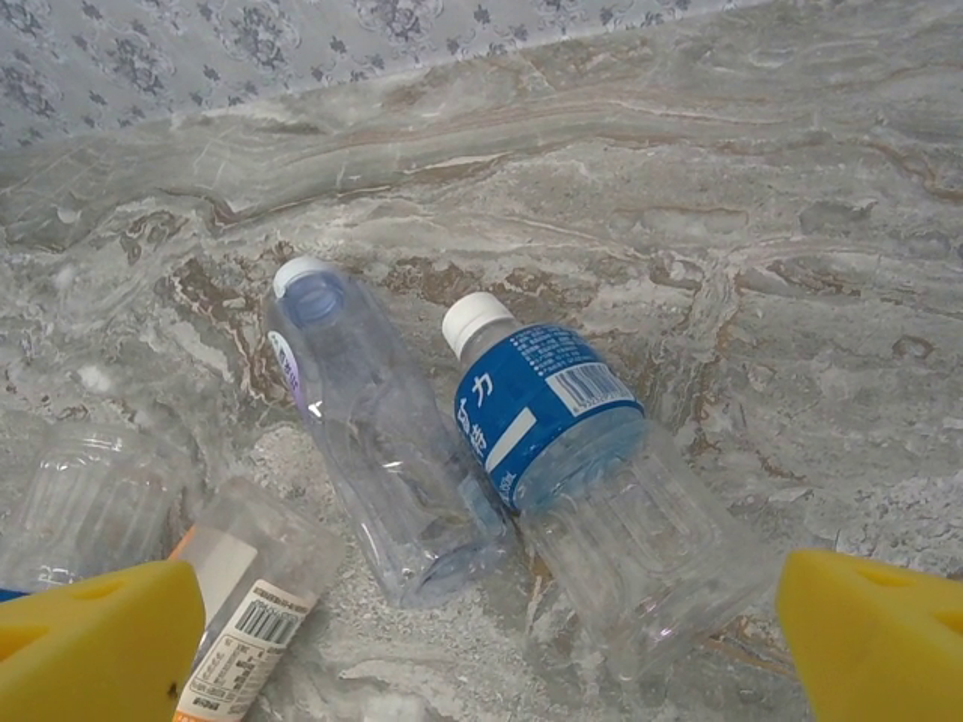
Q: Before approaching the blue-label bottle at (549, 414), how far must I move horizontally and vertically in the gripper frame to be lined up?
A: right by 2.2cm, then down by 3.0cm
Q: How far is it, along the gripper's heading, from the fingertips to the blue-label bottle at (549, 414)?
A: roughly 10.4cm
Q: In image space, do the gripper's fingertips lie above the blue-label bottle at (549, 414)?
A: no
